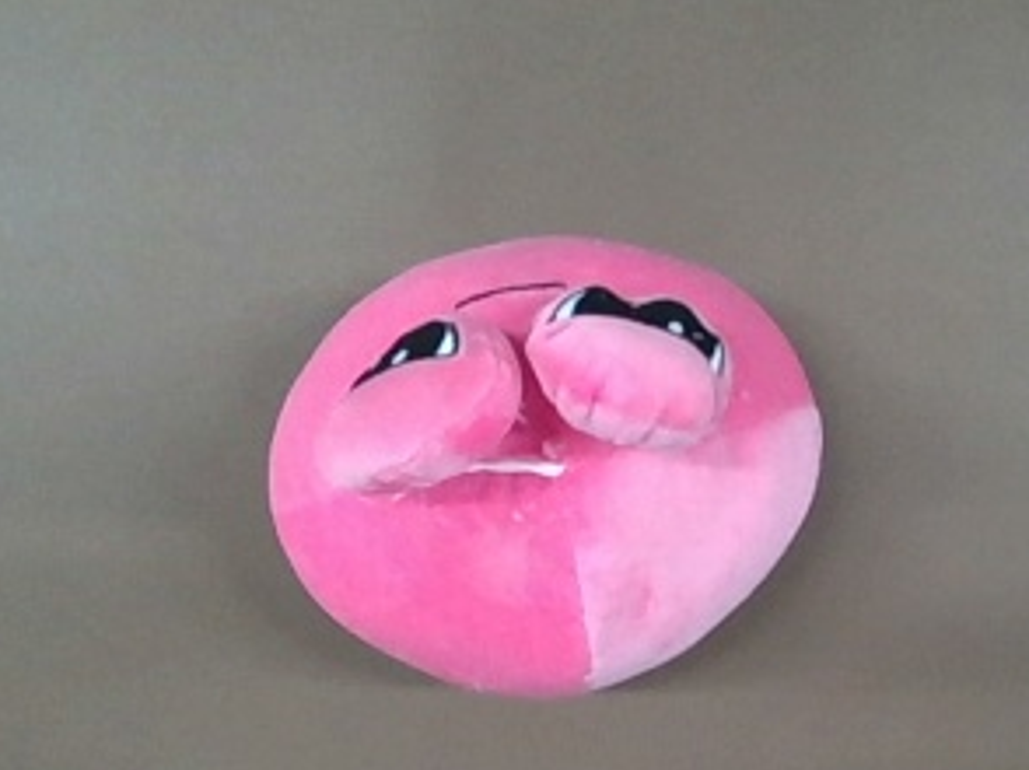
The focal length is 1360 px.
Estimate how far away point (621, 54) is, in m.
0.52
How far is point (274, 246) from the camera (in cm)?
52.5
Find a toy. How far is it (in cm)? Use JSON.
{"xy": [547, 453], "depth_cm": 39.0}
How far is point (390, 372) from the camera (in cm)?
36.0
